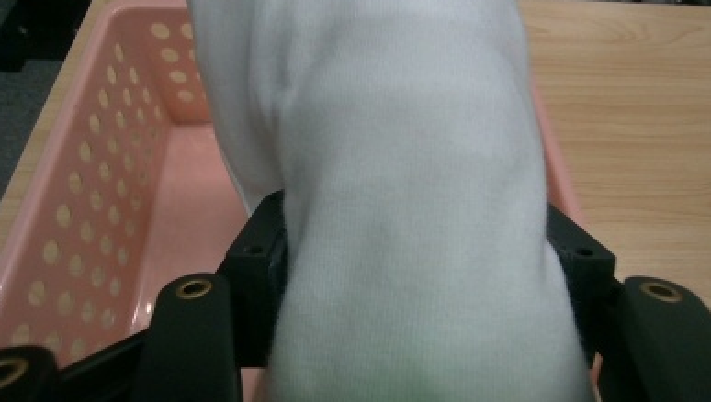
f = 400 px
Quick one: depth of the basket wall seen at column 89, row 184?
174 mm.
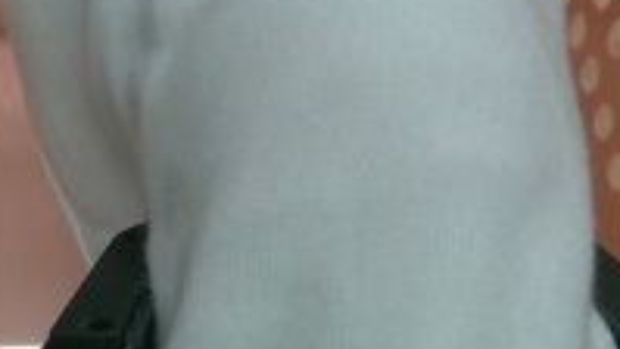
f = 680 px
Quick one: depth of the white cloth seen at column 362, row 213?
59 mm.
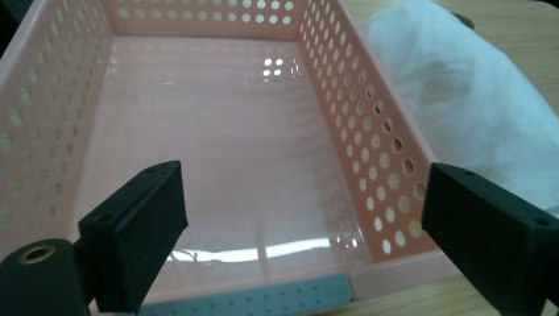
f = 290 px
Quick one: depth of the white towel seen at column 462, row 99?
202 mm.
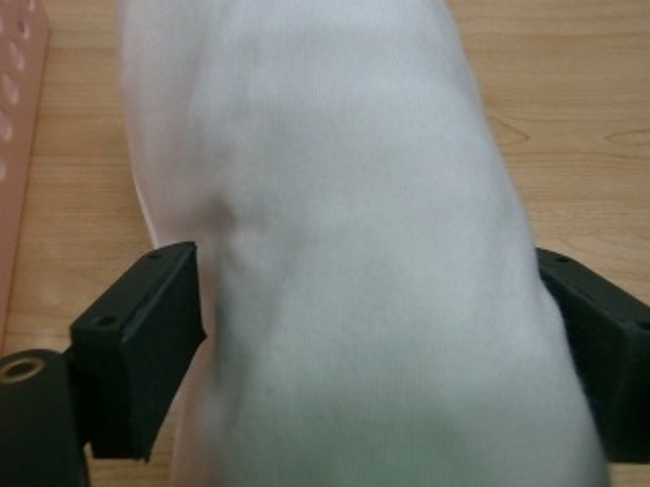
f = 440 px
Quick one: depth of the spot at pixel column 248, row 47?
79 mm.
